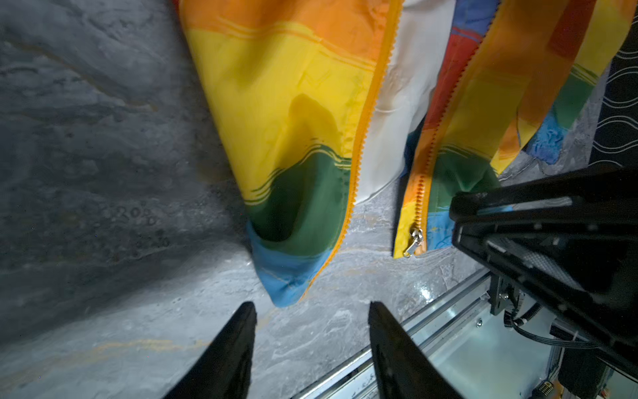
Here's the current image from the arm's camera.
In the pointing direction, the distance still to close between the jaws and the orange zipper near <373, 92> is 90 millimetres.
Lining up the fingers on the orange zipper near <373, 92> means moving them 40 millimetres to the right and 75 millimetres up.
